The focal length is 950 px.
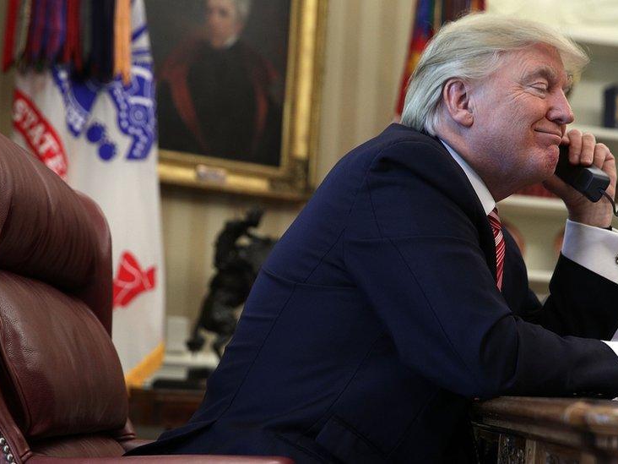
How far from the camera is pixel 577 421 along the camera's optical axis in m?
0.94

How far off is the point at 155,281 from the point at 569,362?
9.77 ft

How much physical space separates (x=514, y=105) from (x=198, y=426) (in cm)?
81

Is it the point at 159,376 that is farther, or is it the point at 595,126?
the point at 595,126

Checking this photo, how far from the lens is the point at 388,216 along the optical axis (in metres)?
1.45

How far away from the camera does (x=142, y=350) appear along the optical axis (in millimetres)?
4026

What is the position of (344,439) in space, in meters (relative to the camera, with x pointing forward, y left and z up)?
(1.40, -0.05, -0.31)

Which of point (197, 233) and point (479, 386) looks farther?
point (197, 233)

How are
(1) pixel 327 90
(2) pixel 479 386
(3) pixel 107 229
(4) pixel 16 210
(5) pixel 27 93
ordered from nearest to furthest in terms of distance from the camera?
1. (2) pixel 479 386
2. (4) pixel 16 210
3. (3) pixel 107 229
4. (5) pixel 27 93
5. (1) pixel 327 90

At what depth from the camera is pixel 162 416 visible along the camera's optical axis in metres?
3.70

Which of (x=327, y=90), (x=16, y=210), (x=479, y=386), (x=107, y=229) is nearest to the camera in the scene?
(x=479, y=386)

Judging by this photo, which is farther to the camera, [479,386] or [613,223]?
[613,223]

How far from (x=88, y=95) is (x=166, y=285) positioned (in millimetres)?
1024

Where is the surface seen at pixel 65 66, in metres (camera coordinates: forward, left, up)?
(3.93, 1.00, 0.68)

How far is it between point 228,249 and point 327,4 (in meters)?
1.51

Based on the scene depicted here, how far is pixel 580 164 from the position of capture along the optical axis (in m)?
1.98

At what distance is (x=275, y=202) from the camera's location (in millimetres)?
4734

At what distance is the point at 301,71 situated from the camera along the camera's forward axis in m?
4.76

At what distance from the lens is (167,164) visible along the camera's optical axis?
4467mm

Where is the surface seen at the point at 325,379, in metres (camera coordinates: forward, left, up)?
(1.47, -0.03, -0.23)

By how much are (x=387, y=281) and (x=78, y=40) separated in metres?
2.82

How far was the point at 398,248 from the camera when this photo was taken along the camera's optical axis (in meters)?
1.40

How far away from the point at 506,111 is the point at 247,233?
2.50 meters
